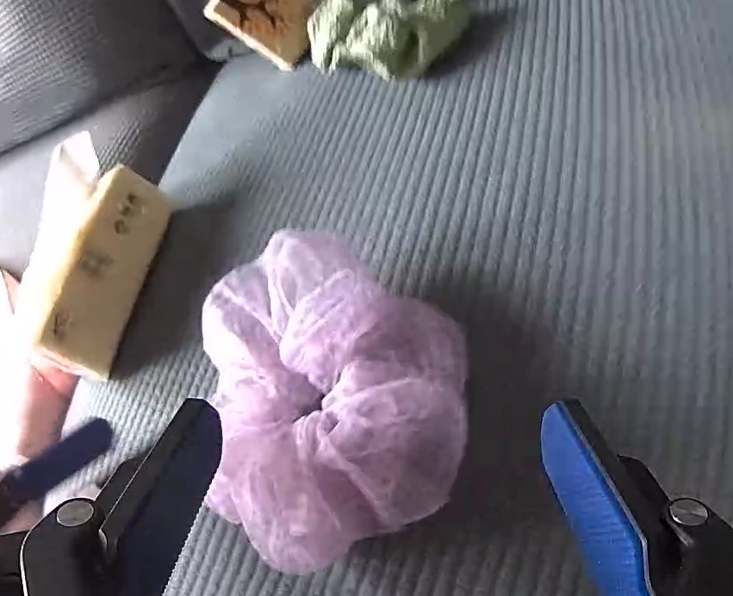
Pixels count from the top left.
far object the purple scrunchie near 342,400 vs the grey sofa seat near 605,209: The grey sofa seat.
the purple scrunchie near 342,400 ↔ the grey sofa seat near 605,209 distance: 12.0 cm.
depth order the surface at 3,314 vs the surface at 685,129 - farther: The surface at 3,314.
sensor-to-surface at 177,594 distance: 19.7 cm.
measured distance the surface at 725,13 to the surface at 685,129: 8.8 cm.
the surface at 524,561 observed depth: 14.8 cm.
